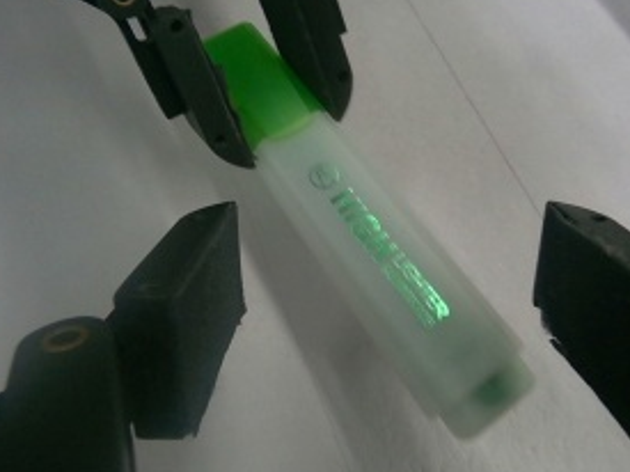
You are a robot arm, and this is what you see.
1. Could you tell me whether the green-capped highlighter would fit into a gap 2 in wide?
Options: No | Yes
Yes
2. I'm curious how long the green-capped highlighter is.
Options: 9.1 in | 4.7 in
4.7 in
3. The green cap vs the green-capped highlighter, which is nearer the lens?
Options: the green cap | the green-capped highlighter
the green-capped highlighter
